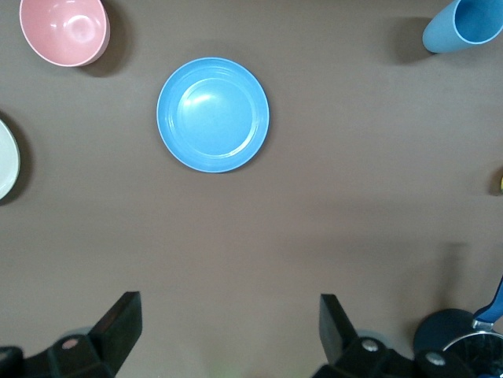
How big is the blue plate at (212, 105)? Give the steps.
True size ≈ 20.0 cm
Opposite edges: (213, 57), (213, 172)
Size in pixels = 172 - 57 = 115 px
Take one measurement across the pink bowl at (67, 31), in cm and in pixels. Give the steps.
True size ≈ 13.8 cm
Opposite edges: (23, 33), (109, 33)
Size in pixels = 109 - 23 = 86 px
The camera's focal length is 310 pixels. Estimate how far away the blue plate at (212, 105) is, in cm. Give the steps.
Distance from the camera = focal length * true size / size in pixels = 310 * 20.0 / 115 = 53.9 cm
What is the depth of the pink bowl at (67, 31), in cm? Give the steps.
Distance from the camera = focal length * true size / size in pixels = 310 * 13.8 / 86 = 49.7 cm
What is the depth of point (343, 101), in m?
0.55
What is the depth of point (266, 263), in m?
0.61
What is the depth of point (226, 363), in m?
0.66
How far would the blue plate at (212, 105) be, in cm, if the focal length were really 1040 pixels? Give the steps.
Distance from the camera = focal length * true size / size in pixels = 1040 * 20.0 / 115 = 180.9 cm
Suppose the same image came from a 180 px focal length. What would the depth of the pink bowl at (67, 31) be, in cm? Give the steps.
Distance from the camera = focal length * true size / size in pixels = 180 * 13.8 / 86 = 28.9 cm
